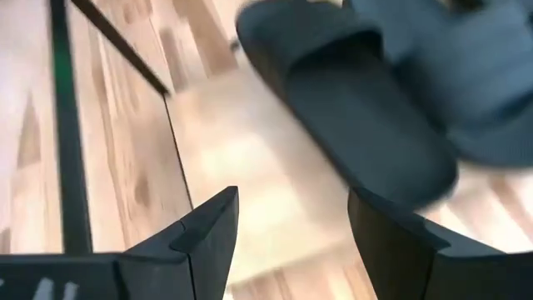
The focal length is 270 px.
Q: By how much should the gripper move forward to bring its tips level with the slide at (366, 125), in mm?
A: 118 millimetres.
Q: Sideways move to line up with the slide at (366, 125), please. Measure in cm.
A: 6.6 centimetres to the right.
